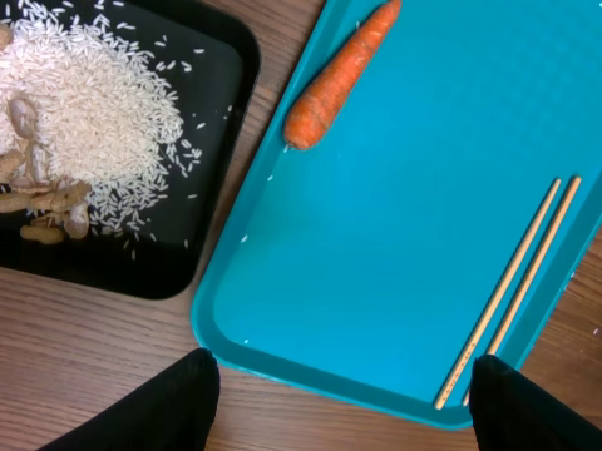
Viewing this photo on a small screen that starts at the top and scrolls down, which of the carrot seen at x=339, y=75 or the chopsticks seen at x=521, y=296 comes into view first? -> the carrot
Which way would a fan aimed from the chopsticks seen at x=521, y=296 at the carrot seen at x=339, y=75 push the air, right or left as seen by the camera? -> left
In image terms, which way, right or left, should the gripper shift to go from the carrot seen at x=339, y=75 over to the chopsticks seen at x=521, y=296? -> right
Sliding the black tray seen at x=182, y=238 straight sideways out of the frame, which way is the longer trip, right or left? -> right
